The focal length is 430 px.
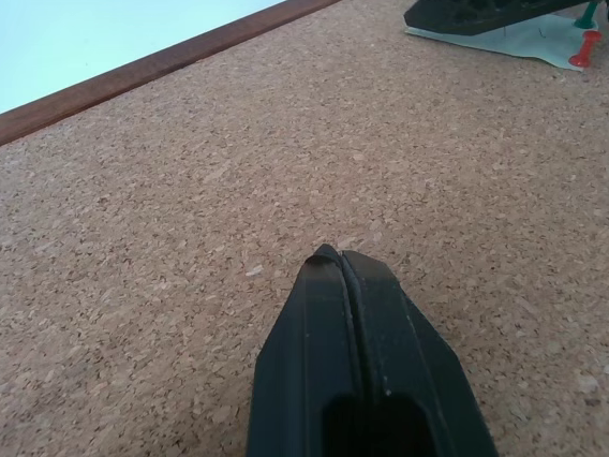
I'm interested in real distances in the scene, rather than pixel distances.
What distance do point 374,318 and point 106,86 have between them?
0.520 feet

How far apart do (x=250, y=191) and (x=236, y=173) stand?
1.0 cm

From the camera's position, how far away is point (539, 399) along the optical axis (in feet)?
0.283

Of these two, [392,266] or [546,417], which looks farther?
[392,266]

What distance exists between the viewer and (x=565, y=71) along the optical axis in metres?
0.168

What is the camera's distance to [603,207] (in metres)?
0.119

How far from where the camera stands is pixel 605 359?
91 mm

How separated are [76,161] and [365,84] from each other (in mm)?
111

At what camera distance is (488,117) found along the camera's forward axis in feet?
0.492

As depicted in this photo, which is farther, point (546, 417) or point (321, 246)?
point (321, 246)

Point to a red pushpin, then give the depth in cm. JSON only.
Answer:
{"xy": [581, 56], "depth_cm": 16.8}

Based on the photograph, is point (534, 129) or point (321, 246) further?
point (534, 129)

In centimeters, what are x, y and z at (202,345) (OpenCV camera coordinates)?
(-2.4, 2.7, 9.7)

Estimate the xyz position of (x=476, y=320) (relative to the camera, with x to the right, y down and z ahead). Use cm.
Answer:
(4.0, 2.2, 9.8)

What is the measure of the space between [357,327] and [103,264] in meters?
0.077

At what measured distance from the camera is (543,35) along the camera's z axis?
0.186m

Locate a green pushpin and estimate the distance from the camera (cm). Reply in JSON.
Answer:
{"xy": [588, 12], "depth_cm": 18.8}

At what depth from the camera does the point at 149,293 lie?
0.352ft

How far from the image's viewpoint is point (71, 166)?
5.63 inches
